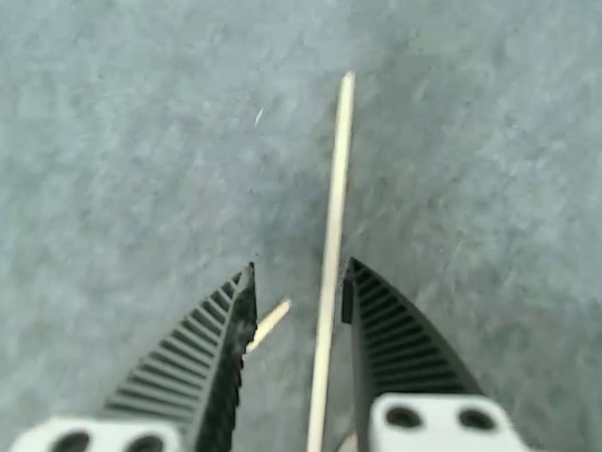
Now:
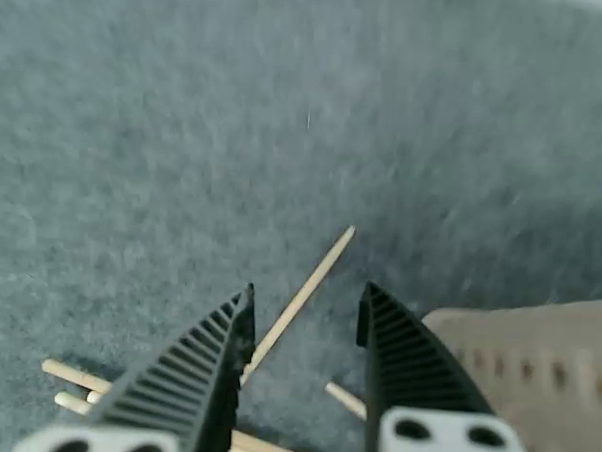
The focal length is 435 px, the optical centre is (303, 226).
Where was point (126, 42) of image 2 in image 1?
out of view
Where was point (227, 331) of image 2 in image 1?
on the gripper
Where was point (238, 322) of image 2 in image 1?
on the gripper
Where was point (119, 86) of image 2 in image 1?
out of view
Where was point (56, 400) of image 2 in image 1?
out of view
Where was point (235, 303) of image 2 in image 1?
on the gripper
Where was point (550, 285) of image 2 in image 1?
hidden
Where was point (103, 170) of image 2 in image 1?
out of view
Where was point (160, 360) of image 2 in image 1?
on the gripper
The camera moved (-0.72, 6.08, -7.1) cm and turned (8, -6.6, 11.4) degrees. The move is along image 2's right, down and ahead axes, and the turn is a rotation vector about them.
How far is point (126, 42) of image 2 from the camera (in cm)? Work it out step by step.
Match in image 1: out of view, so can't triangulate
Depth ≈ 25.1 cm
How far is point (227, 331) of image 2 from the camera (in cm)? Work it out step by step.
Match in image 1: it moves with the camera, so can't triangulate
Depth ≈ 10.3 cm
